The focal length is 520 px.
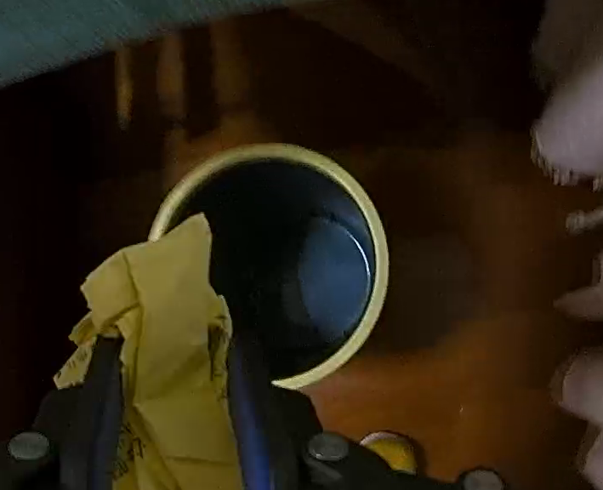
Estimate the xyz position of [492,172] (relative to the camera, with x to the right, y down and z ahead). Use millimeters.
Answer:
(270, -95, 690)

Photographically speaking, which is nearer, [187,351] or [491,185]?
[187,351]

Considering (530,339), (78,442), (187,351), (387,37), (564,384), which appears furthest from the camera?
(387,37)

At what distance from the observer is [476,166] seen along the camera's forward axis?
69.6cm

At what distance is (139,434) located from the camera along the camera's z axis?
0.12 metres

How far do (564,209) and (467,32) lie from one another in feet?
0.96

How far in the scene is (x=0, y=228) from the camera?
67.0 cm

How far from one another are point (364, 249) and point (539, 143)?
0.27 metres

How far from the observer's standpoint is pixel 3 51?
22.0cm

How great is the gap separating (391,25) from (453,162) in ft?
0.76

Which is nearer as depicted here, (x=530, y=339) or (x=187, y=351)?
(x=187, y=351)

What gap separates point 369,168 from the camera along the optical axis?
0.73 meters

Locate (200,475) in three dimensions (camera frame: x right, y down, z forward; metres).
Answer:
(-0.022, 0.057, 0.119)

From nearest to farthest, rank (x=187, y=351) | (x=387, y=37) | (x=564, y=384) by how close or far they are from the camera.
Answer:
(x=187, y=351) < (x=564, y=384) < (x=387, y=37)

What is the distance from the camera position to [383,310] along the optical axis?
701 mm

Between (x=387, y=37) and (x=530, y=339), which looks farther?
(x=387, y=37)

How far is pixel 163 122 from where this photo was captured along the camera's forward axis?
31.74 inches

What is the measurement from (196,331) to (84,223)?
0.77m

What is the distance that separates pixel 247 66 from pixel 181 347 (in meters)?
0.73

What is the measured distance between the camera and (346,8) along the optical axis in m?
0.76

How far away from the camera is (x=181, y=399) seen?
0.12 meters

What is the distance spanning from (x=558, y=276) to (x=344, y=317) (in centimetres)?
30.7

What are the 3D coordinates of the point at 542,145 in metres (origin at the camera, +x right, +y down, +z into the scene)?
(0.305, -0.115, 0.591)
